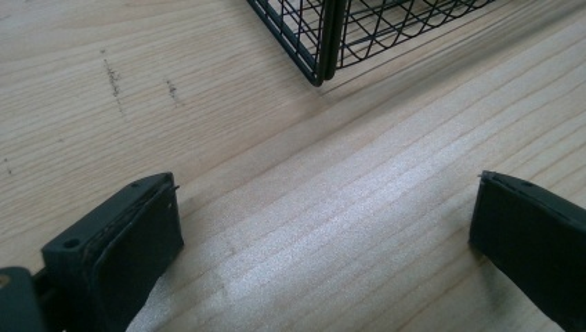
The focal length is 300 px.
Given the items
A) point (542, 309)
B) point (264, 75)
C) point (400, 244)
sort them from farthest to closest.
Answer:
1. point (264, 75)
2. point (400, 244)
3. point (542, 309)

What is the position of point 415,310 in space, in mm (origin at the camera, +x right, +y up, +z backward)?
(36, -42, -88)

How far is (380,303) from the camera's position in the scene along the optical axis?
8.9cm

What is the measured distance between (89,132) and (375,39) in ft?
0.42

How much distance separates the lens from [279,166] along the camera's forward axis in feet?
0.36

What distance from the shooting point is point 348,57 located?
133 millimetres

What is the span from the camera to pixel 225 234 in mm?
99

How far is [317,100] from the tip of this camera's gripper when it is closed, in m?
0.04

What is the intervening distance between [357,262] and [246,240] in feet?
0.12

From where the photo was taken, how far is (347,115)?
0.12 m

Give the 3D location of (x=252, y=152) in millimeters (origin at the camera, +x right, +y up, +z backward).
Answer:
(-15, 5, -112)

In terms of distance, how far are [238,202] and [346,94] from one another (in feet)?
0.20

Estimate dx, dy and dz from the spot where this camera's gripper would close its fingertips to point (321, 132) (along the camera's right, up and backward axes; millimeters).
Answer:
(1, 21, -3)

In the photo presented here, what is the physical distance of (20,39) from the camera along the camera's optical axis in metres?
0.14

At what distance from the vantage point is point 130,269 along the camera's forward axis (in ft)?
0.21

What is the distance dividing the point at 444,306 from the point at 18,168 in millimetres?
152

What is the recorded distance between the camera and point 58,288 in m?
0.05

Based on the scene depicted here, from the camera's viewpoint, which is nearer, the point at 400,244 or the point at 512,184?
the point at 512,184

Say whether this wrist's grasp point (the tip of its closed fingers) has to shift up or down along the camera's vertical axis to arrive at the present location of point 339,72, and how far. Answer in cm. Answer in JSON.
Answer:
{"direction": "up", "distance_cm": 4.8}

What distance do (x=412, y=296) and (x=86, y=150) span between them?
0.12m

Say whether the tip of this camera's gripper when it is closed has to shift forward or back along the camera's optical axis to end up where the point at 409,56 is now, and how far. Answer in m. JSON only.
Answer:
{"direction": "forward", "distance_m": 0.021}

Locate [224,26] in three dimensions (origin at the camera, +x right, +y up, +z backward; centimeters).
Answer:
(-3.3, 6.6, -14.3)

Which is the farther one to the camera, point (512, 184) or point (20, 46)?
point (20, 46)

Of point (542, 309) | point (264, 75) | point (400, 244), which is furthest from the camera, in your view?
point (264, 75)

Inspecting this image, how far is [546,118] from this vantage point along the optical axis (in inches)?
4.65

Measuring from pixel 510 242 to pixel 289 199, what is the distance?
0.208ft

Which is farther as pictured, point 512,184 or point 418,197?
point 418,197
